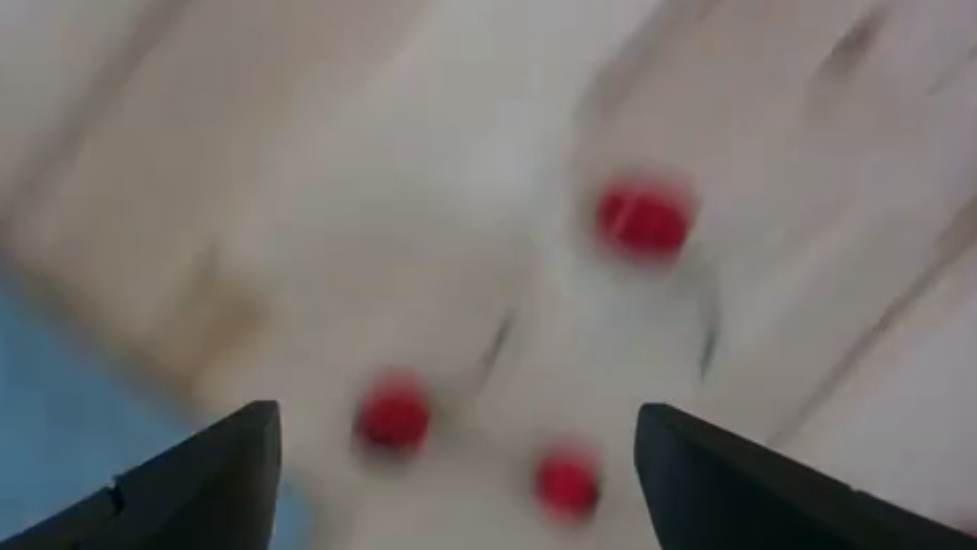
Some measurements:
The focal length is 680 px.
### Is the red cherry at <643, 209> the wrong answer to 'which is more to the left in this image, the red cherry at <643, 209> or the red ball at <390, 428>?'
yes

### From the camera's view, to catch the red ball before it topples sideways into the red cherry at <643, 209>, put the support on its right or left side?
right

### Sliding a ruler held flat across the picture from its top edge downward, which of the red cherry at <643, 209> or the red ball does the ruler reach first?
the red cherry

